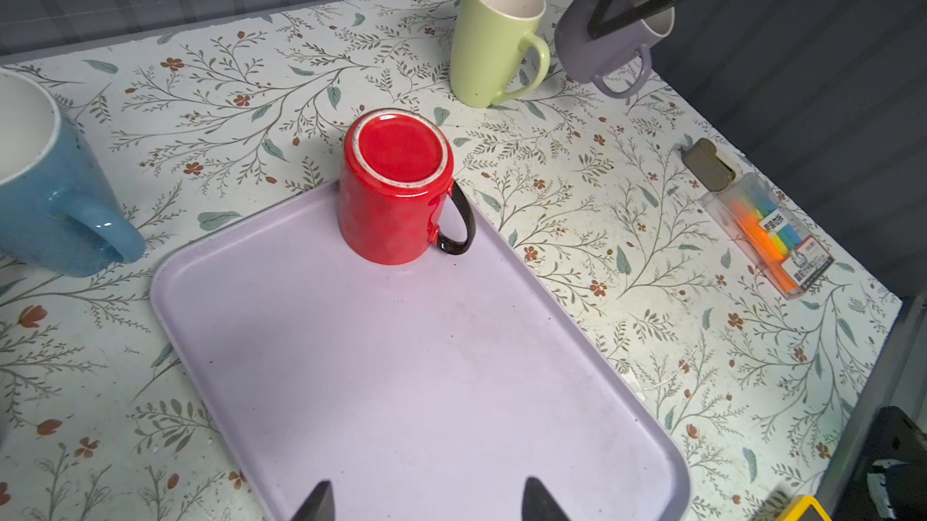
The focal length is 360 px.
State the up/down offset of the purple mug seen at (599, 51) from the gripper's pointing line in the gripper's frame. (Unit: cm) Format: JSON Count up as positive.
Answer: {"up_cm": 13.3}
By how much should the gripper move forward to bring its tips level with the purple mug seen at (599, 51), in cm? Format: JSON
Answer: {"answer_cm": 37.5}
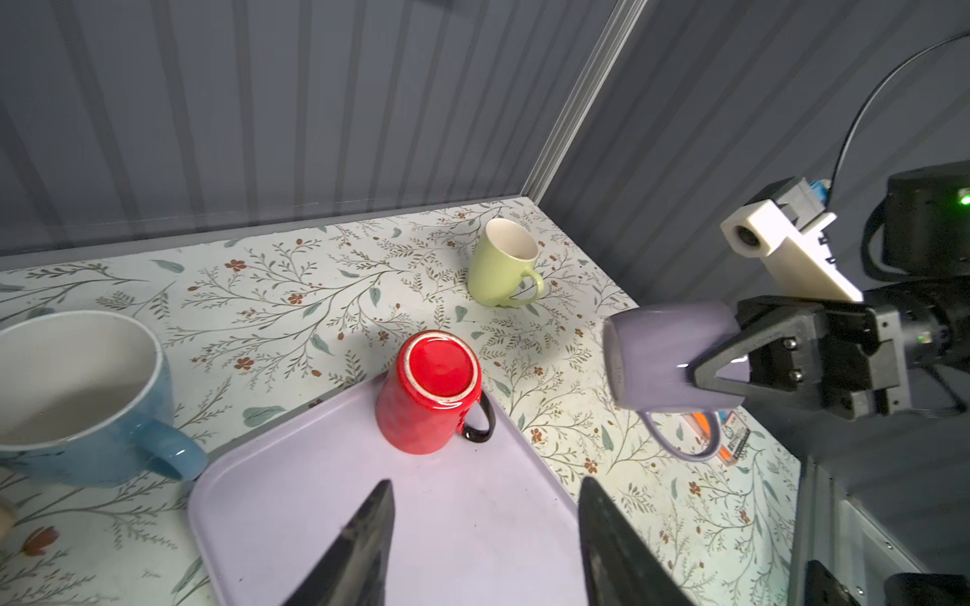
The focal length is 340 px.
By how much should the gripper move forward to bring its tips level with the red mug seen at (430, 404), in cm? Format: JSON
Answer: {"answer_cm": 15.8}
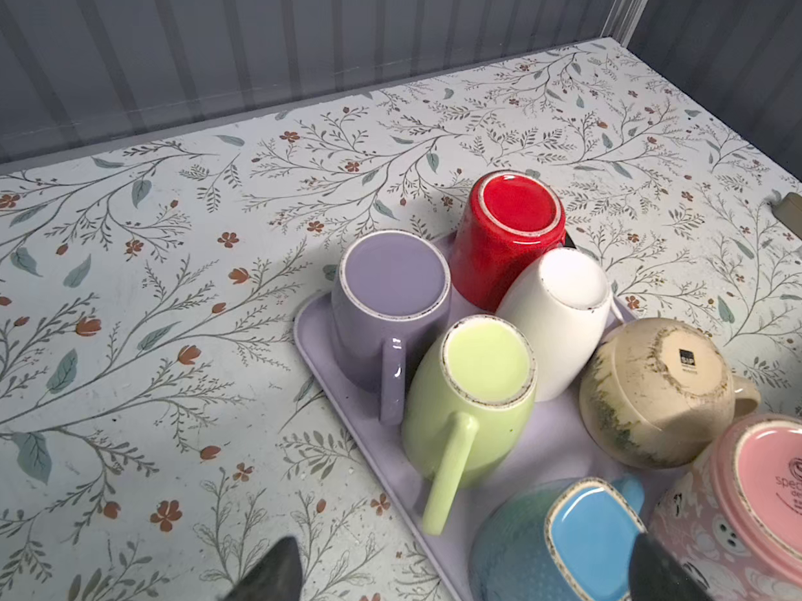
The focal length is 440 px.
By how much should the gripper move forward to bring its tips level with the pink patterned mug seen at (784, 513), in cm? Format: JSON
Answer: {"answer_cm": 8.3}
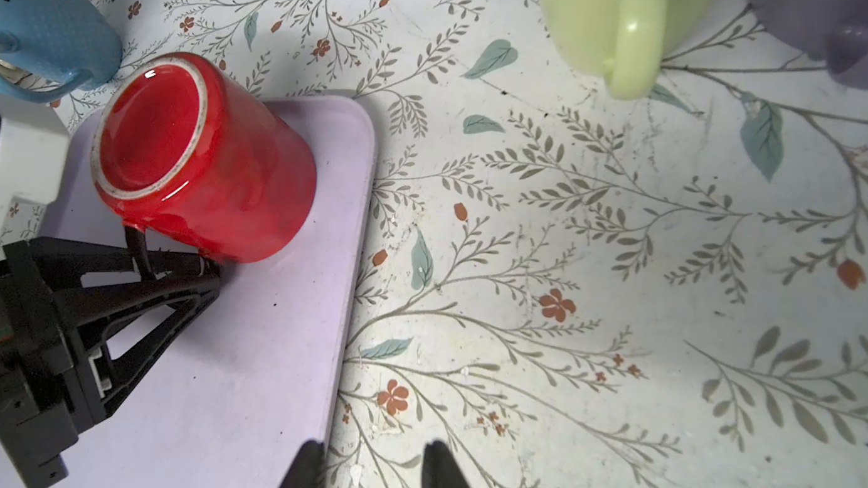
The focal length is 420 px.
By how much should the gripper move forward to bring its tips level with the red mug seen at (212, 161), in cm? Format: JSON
Answer: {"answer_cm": 11.7}
